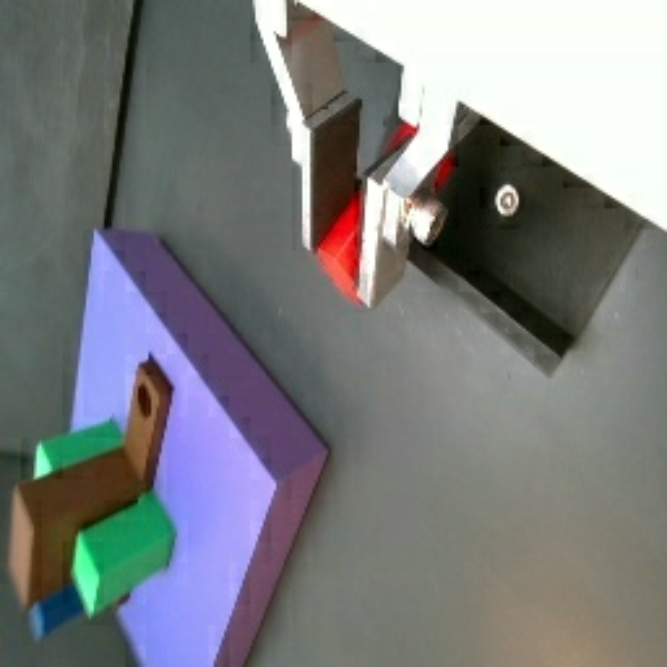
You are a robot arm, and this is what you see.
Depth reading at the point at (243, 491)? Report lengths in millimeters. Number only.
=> 245
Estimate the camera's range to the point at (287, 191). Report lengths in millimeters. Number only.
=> 273
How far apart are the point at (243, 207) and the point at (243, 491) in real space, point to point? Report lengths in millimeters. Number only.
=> 151
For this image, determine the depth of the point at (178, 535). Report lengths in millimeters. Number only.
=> 295
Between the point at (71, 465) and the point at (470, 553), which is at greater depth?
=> point at (71, 465)
